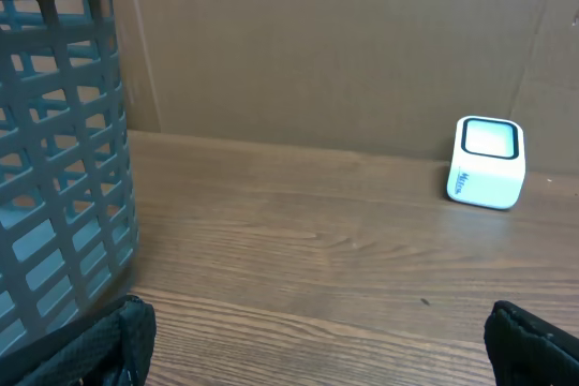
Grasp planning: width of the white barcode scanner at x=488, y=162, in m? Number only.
0.087

